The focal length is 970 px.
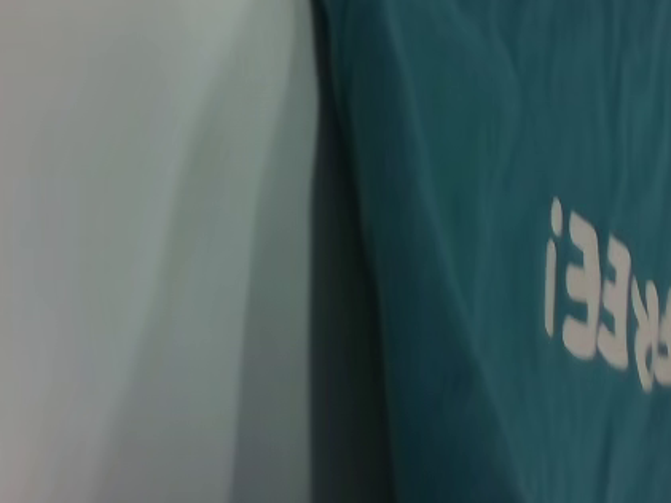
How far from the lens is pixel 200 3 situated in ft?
0.682

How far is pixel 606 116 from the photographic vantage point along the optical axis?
16.32 inches

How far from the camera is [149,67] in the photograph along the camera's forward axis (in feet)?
0.644

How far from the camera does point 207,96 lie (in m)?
0.211

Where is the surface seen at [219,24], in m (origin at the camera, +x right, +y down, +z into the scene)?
(-0.025, -0.050, 0.213)

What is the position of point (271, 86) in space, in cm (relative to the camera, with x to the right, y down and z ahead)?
(-1.5, -3.9, 22.9)

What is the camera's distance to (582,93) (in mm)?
391

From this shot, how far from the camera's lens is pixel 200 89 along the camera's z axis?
208 millimetres

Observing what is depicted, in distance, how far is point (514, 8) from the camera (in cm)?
33.5

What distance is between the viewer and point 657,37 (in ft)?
1.604

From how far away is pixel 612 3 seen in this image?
432 mm
